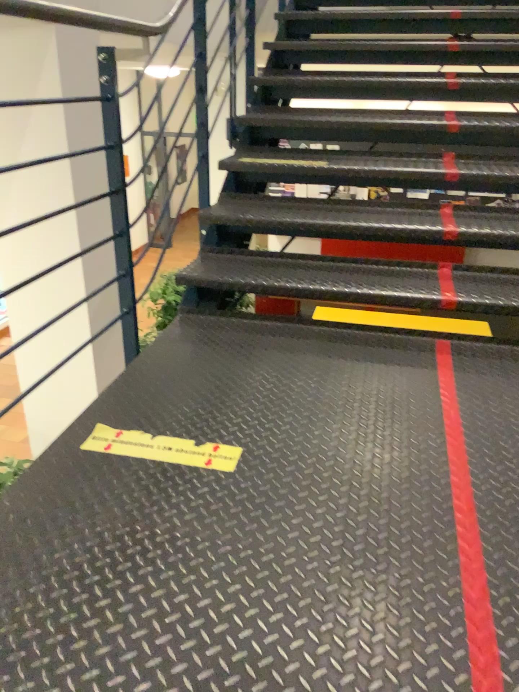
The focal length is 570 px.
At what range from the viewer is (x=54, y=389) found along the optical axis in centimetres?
379

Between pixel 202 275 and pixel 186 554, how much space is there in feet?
4.40

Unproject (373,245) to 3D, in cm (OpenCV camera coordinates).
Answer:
(46, -37, 231)

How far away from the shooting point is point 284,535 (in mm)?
1173

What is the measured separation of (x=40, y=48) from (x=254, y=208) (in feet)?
5.18

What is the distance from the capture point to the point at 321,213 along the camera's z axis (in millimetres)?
2447

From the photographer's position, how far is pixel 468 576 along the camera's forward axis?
107 cm

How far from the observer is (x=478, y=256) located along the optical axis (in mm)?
2203

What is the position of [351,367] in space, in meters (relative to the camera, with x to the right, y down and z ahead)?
(0.30, 0.10, 1.88)

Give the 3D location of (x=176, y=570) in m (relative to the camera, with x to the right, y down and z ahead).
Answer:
(-0.16, 0.44, 1.08)

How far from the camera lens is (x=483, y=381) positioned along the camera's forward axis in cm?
182

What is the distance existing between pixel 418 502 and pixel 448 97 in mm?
2351

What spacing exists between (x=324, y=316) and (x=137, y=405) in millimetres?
822

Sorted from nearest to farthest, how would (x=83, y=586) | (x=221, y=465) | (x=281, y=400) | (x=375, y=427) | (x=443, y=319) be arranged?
(x=83, y=586) < (x=221, y=465) < (x=375, y=427) < (x=281, y=400) < (x=443, y=319)

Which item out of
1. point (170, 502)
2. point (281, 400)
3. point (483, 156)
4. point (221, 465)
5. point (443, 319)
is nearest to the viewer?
point (170, 502)

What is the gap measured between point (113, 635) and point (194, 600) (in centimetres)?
15

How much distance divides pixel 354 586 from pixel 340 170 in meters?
2.02

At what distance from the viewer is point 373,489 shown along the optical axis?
131 centimetres

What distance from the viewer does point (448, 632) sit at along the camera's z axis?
973 millimetres

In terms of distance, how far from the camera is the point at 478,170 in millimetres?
2463

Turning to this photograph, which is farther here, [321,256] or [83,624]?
[321,256]

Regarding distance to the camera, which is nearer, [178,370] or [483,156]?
[178,370]

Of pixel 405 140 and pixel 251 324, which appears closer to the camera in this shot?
pixel 251 324
